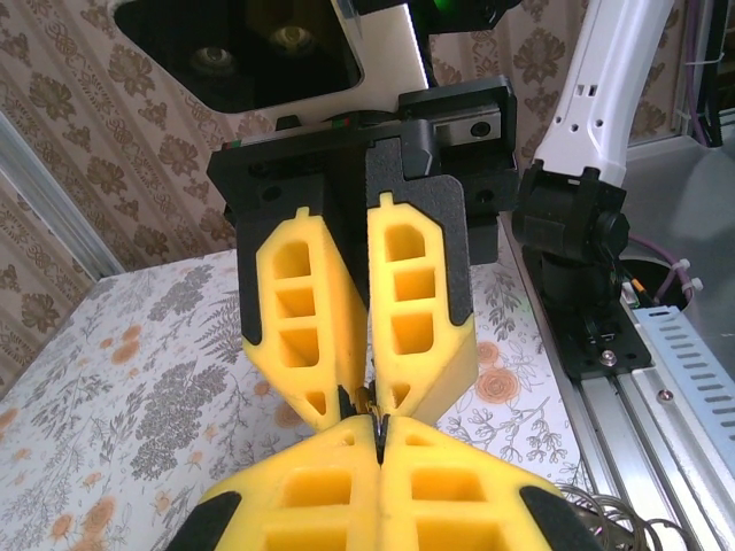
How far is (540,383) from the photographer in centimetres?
40.0

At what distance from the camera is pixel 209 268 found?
732 millimetres

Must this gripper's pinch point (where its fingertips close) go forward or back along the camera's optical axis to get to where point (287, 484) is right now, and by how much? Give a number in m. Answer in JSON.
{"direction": "back", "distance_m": 0.023}

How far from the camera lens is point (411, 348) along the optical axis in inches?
4.71

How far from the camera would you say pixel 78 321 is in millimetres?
713

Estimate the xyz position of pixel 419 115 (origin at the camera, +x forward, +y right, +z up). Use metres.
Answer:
(0.133, 0.014, 0.048)

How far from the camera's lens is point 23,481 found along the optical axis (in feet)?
1.58

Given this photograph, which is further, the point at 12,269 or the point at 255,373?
the point at 12,269

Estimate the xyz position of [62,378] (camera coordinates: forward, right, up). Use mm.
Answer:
(606, -423, -140)

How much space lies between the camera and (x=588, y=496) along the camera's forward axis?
0.32m

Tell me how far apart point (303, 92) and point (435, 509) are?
103mm

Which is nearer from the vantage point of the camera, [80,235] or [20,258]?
[20,258]

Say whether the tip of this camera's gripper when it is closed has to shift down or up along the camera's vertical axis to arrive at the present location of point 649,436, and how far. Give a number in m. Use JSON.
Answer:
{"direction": "down", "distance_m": 0.089}

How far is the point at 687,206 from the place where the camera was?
0.52m

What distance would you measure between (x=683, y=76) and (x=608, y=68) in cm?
37.8

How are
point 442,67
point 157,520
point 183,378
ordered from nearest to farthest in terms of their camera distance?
point 157,520 → point 183,378 → point 442,67

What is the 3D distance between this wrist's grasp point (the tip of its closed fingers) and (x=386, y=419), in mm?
9

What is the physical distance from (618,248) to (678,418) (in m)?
0.14

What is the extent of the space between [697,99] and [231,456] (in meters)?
0.73

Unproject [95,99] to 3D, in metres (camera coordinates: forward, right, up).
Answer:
(0.667, -0.415, 0.267)

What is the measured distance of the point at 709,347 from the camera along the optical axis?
38.2cm

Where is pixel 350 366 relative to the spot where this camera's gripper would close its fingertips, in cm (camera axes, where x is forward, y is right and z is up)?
(2.7, -0.7, 1.0)

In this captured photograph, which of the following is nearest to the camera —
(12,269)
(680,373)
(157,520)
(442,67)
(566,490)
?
(566,490)

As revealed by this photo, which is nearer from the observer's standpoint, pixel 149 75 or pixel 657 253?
pixel 657 253

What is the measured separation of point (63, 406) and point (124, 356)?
8.9 centimetres

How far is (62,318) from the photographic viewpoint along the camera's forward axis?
2.524ft

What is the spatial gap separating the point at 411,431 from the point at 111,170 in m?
0.82
